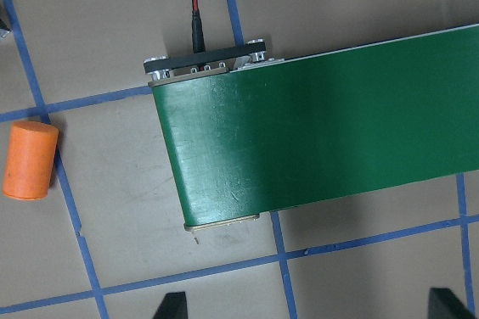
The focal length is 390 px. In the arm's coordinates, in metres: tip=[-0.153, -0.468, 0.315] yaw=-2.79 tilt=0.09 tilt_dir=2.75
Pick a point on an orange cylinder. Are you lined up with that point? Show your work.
Orange cylinder: at (32, 139)
Spot straight below the gripper: (271, 171)
Error right in the picture ≈ -0.252 m
Error up in the picture ≈ 0.036 m
Picture right, in the arm's axes = (cos(yaw), sin(yaw)) = (cos(-2.79), sin(-2.79)) = (-0.939, -0.344)
Picture up, in the arm's axes = (-sin(yaw), cos(yaw)) = (0.344, -0.939)
Move = error right × picture right + error up × picture up = -0.252 × (-0.939, -0.344) + 0.036 × (0.344, -0.939) = (0.249, 0.053) m
New position = tip + move = (-0.153, -0.468) + (0.249, 0.053) = (0.096, -0.415) m
Distance to move = √(0.249² + 0.053²) = 0.255 m
Lined up (within 0.02 m)? 0.255 ≥ 0.02, so no
